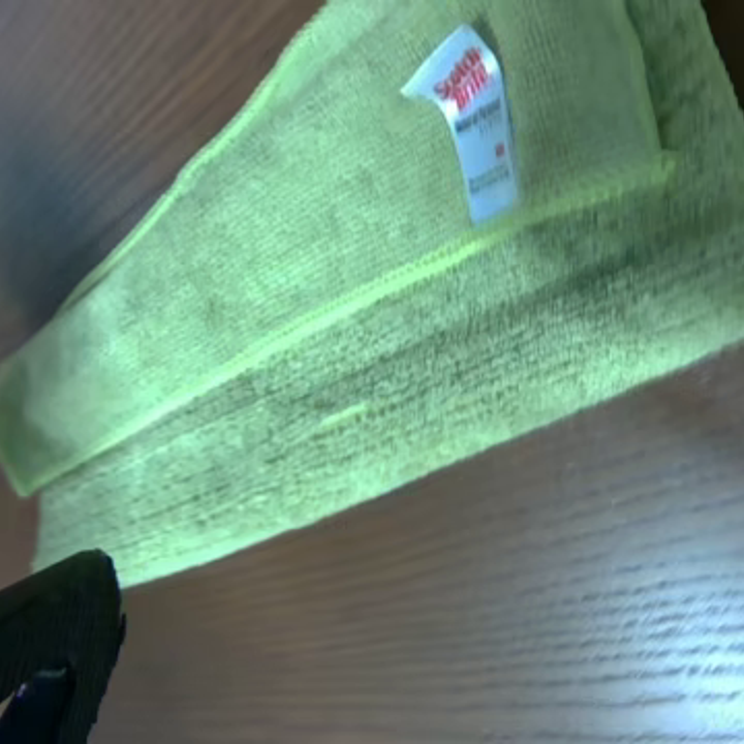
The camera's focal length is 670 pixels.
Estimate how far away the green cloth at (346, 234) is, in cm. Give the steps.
Actual size ~ 11.9 cm
Opposite edges: (277, 67), (443, 466)
Size in the image = sqrt((443 - 277)**2 + (466 - 67)**2) = 432 px
Depth = focal length * actual size / size in the image = 670 * 11.9 / 432 = 18.5 cm
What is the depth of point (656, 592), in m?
0.158
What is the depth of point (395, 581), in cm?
20.4
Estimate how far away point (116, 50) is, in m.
0.256
